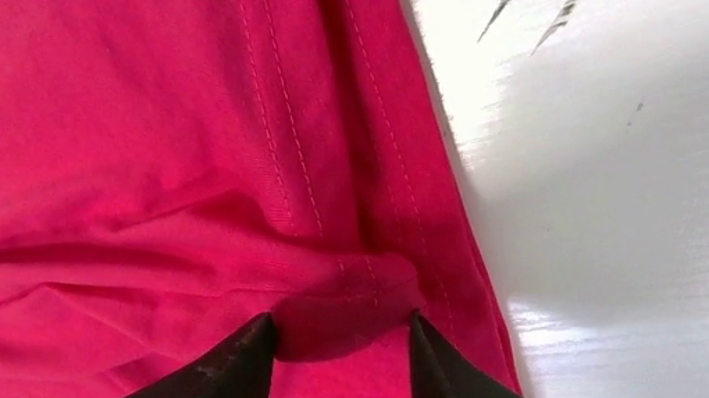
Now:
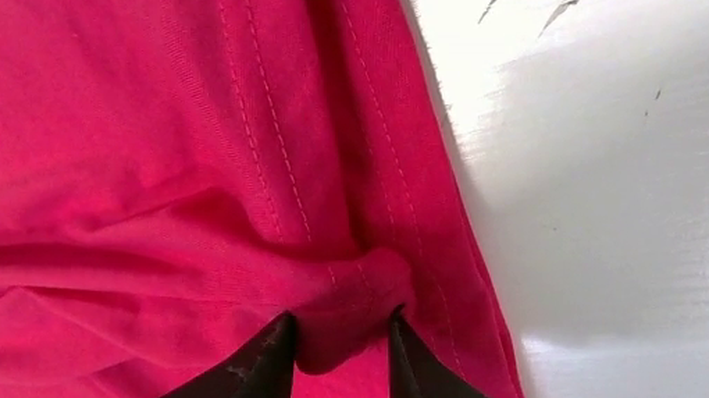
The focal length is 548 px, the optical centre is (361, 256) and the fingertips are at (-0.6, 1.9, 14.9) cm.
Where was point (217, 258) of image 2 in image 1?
[234, 254]
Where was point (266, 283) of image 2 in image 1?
[279, 279]
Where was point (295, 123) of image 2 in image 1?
[311, 128]
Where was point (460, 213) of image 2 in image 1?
[461, 215]
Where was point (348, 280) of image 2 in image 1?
[356, 277]
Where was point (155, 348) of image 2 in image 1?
[170, 343]
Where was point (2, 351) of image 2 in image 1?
[24, 348]
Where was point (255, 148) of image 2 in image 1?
[274, 150]
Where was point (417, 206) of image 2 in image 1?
[421, 209]
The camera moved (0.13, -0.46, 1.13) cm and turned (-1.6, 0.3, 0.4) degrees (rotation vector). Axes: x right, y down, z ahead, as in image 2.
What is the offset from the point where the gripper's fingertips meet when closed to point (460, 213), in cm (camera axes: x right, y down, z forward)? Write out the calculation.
Match in image 1: (461, 215)
Lens distortion: small
Without the rotation = (461, 215) rotated by (1.6, -0.3, -0.4) degrees = (458, 199)
Shift in y = 199 - 213 = -14 px
Pixels from centre = 199 - 256 = -57 px
Depth = (focal length · move down - pixels from centre · move ahead) / shift = (548 · (-0.46) - (-57) · 1.13) / (-14) = (-252.08 - (-64.41)) / (-14) = -187.67 / (-14) = 13.4 cm
Right of the camera = (x - centre x) · depth / focal length = (460 - 361) · 13.4 / 548 = 2.4 cm
Down from the camera = (y - centre y) · depth / focal length = (213 - 256) · 13.4 / 548 = -1.1 cm
From the fingertips = (right, down, depth) - fingertips = (2.4, -1.1, 13.4) - (-0.6, 1.9, 14.9) = (3.0, -3.0, -1.5) cm
Would closing now pinch that exact spot? no
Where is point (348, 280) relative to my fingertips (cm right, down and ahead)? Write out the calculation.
Match in image 1: (356, 277)
Lens distortion: small
Without the rotation = (356, 277) rotated by (1.6, -0.3, -0.4) degrees = (353, 262)
Shift in y = 262 - 280 = -18 px
Pixels from centre = 262 - 256 = 6 px
Depth = (focal length · move down - pixels from centre · move ahead) / shift = (548 · (-0.46) - 6 · 1.13) / (-18) = (-252.08 - 6.78) / (-18) = -258.86 / (-18) = 14.4 cm
Right of the camera = (x - centre x) · depth / focal length = (348 - 361) · 14.4 / 548 = -0.3 cm
Down from the camera = (y - centre y) · depth / focal length = (280 - 256) · 14.4 / 548 = 0.6 cm
From the fingertips = (right, down, depth) - fingertips = (-0.3, 0.6, 14.4) - (-0.6, 1.9, 14.9) = (0.3, -1.3, -0.5) cm
Would closing now pinch that exact spot? maybe
